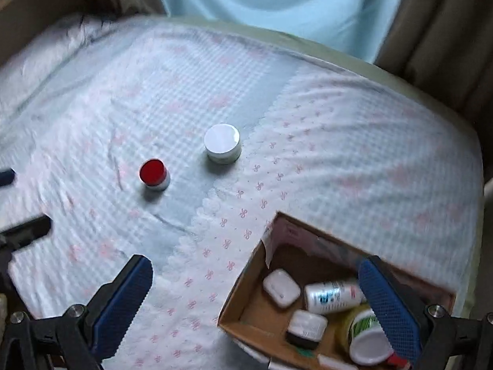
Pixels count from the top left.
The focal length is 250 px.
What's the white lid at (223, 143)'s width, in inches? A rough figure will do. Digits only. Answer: 3
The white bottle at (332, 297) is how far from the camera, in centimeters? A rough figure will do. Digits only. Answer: 31
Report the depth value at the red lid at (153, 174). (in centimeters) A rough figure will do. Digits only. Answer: 43
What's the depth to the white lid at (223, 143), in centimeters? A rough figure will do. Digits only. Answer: 45
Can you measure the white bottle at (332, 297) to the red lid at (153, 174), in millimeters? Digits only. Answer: 370
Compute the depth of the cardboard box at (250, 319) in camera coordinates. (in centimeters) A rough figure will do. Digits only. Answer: 34
